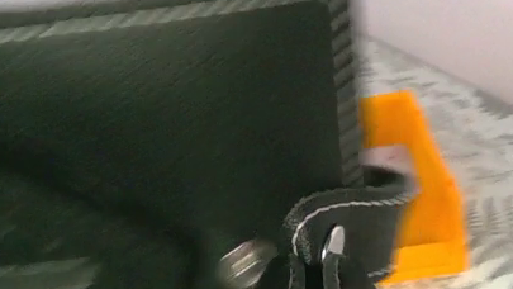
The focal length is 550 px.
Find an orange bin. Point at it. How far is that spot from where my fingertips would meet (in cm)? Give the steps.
Where the fingertips would meet: pixel (321, 286), depth ≈ 9.5 cm
Orange bin: pixel (432, 252), depth ≈ 47.1 cm
Ahead = object depth - fingertip depth = 47.1 - 9.5 = 37.6 cm
Right of the fingertips ≈ 10.4 cm
Down from the fingertips ≈ 10.5 cm
Distance = √(ahead² + right² + down²) = √(37.6² + 10.4² + 10.5²) = 40.4 cm
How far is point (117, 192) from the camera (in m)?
0.09
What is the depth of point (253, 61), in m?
0.08
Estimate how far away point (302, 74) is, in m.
0.08
